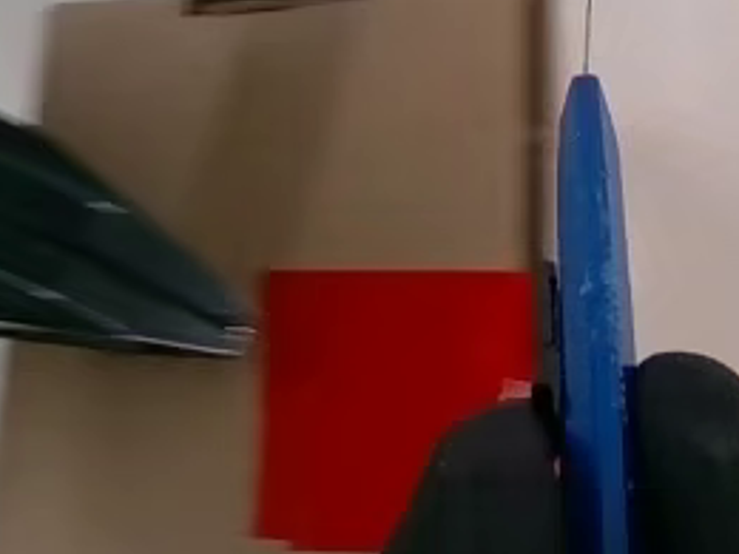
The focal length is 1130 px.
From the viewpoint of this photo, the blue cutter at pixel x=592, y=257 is 9 cm away.
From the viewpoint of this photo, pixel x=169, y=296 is 18 cm away.
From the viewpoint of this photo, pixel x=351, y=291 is 19 cm away.
